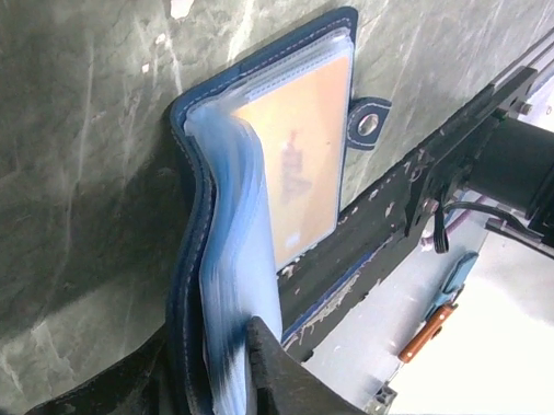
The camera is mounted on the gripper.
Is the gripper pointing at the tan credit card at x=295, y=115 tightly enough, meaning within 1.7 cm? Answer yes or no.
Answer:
No
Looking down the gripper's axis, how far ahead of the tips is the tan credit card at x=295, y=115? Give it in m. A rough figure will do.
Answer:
Around 0.07 m
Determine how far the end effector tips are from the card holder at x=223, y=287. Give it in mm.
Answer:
Around 26 mm
